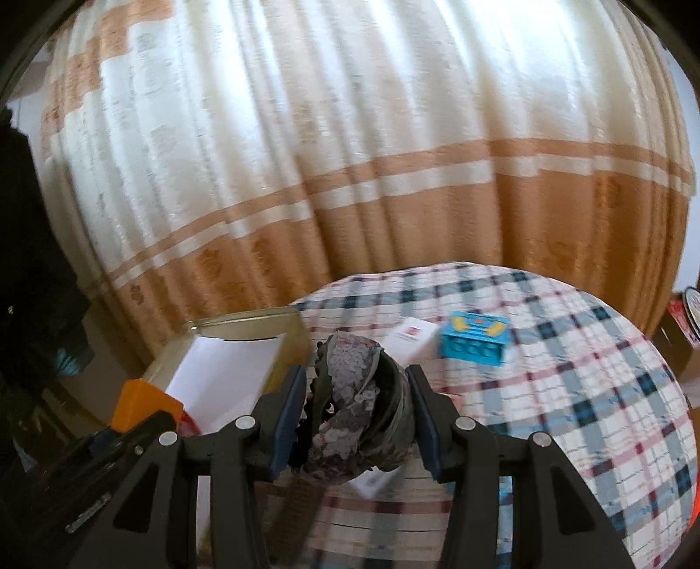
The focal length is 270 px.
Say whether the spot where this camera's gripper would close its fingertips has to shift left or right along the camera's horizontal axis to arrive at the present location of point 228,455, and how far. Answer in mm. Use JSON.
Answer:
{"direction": "left", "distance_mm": 34}

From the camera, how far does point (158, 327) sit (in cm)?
76.1

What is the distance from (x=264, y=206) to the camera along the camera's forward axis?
1.747 ft

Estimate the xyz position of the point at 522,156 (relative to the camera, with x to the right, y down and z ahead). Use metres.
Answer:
(0.273, -0.234, 0.325)

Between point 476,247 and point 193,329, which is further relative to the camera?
point 476,247

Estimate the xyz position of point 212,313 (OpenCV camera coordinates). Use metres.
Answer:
(-0.364, 0.031, 0.630)

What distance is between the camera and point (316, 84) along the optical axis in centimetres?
33.5

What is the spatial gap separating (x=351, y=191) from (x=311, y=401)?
0.403 metres

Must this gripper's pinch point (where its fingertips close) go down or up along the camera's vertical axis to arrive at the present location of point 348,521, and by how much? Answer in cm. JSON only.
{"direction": "down", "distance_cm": 12.0}

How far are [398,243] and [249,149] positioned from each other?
37.3 centimetres

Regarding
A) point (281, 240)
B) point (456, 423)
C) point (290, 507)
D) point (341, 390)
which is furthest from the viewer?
point (281, 240)

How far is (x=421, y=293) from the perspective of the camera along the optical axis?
360 millimetres

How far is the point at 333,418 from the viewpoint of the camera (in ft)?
0.292

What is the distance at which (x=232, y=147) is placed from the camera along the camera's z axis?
1.441ft

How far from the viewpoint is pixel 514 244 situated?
0.425 m

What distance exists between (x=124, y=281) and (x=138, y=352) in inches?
13.85

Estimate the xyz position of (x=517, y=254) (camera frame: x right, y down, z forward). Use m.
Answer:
(0.306, -0.086, 0.429)

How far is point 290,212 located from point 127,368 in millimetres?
1200

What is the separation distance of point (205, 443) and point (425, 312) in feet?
0.978

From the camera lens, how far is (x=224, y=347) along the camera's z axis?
0.348 m

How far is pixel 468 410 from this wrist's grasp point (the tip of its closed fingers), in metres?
0.133

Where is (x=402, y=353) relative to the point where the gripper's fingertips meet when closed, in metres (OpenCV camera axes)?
(0.046, 0.013, 0.118)

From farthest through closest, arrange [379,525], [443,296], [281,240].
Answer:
[281,240] > [443,296] > [379,525]

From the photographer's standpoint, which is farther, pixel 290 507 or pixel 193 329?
pixel 193 329

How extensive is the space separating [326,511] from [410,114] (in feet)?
1.627

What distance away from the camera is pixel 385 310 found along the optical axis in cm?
35.6

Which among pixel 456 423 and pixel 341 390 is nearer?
pixel 456 423
